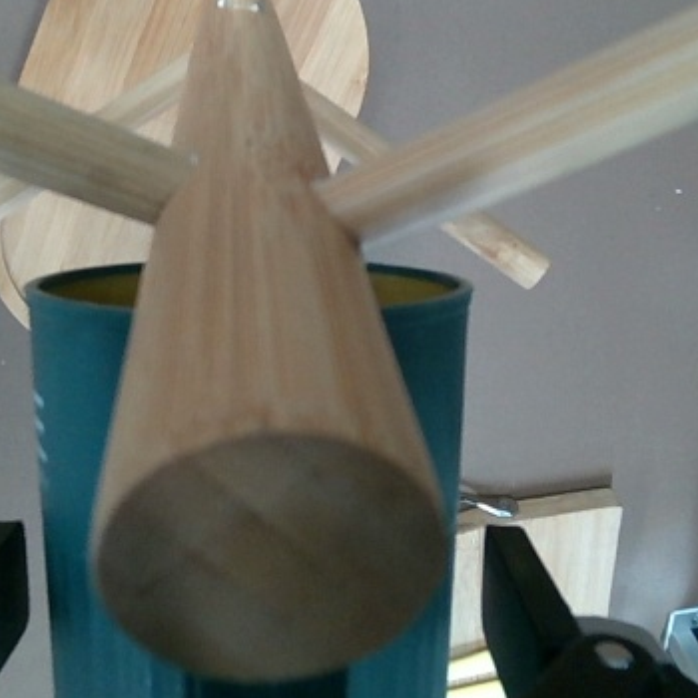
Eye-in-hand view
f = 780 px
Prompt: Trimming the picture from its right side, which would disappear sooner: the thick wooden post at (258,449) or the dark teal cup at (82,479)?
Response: The thick wooden post

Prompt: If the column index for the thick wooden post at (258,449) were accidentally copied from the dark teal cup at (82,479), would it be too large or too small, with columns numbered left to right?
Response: Too small

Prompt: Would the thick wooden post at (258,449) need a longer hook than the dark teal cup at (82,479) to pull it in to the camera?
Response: No

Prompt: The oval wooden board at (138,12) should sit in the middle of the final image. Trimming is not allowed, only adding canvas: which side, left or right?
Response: Left

